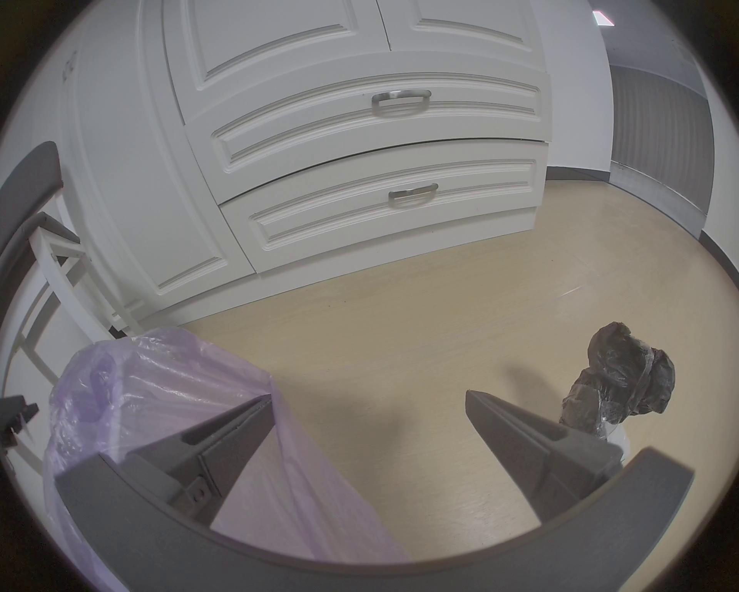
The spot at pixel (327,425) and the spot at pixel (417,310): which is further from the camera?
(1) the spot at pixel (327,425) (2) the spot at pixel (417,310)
2

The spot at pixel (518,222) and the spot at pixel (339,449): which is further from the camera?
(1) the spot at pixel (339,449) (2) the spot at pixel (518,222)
2

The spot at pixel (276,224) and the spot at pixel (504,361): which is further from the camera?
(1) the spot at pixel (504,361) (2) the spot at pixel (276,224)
2

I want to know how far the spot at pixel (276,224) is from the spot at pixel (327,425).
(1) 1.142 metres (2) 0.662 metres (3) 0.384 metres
3

